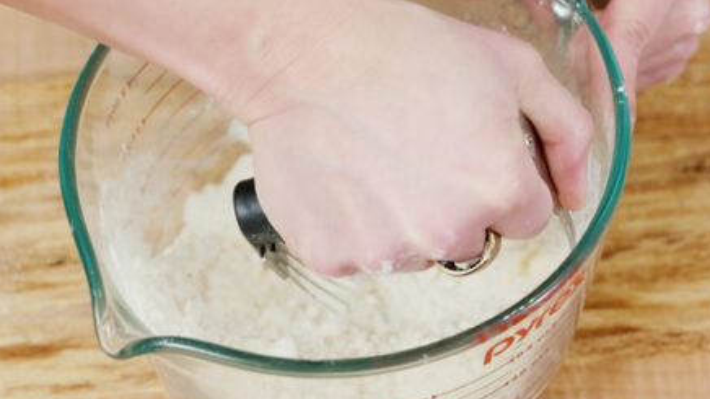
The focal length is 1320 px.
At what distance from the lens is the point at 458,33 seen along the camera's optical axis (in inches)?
19.8

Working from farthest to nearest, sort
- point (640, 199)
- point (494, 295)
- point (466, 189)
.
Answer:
point (640, 199) → point (494, 295) → point (466, 189)

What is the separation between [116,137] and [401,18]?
179 millimetres

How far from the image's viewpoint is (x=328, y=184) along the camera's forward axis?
20.0 inches

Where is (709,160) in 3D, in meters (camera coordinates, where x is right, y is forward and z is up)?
(0.20, 0.72, 0.02)

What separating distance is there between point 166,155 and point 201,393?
14 centimetres

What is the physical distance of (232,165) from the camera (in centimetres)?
65

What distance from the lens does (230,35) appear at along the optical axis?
19.8 inches

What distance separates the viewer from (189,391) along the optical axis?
0.58 meters

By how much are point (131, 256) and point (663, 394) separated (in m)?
0.27

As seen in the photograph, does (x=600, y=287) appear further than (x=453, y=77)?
Yes

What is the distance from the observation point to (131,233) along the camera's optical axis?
0.62 m

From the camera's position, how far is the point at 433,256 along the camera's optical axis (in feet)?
1.68

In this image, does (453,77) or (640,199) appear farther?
(640,199)

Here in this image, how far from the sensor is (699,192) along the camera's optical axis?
0.71m

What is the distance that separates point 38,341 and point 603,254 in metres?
0.29

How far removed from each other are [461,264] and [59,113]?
1.00 feet

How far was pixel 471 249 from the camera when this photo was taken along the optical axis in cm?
51

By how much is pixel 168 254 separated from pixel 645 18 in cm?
25

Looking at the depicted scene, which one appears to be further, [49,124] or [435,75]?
[49,124]

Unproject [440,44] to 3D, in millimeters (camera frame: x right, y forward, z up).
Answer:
(33, 498, 59)

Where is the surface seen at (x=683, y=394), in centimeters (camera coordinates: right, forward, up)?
(16, 64, -10)

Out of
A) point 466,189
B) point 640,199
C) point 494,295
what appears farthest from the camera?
point 640,199
